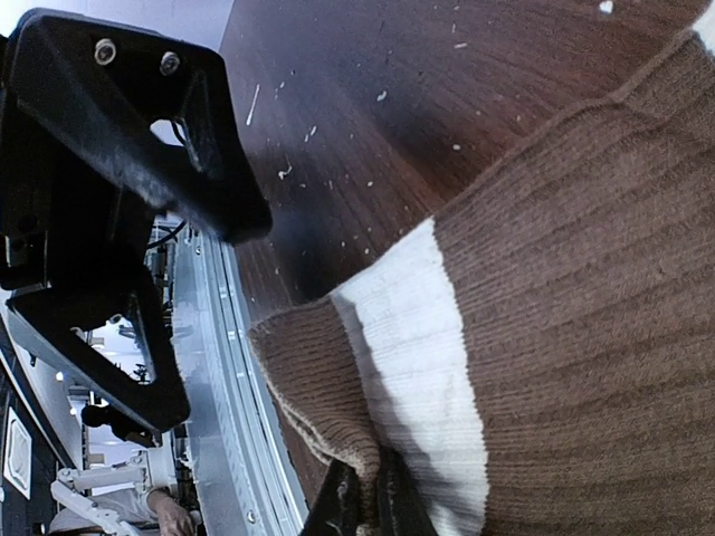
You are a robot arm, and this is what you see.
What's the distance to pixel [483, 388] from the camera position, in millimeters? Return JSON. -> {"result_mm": 70}
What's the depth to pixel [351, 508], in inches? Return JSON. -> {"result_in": 2.6}
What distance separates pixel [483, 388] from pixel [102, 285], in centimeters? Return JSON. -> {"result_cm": 14.0}
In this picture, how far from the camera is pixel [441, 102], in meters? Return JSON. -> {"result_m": 0.087}
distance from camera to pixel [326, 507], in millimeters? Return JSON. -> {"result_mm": 65}
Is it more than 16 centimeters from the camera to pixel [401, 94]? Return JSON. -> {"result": false}
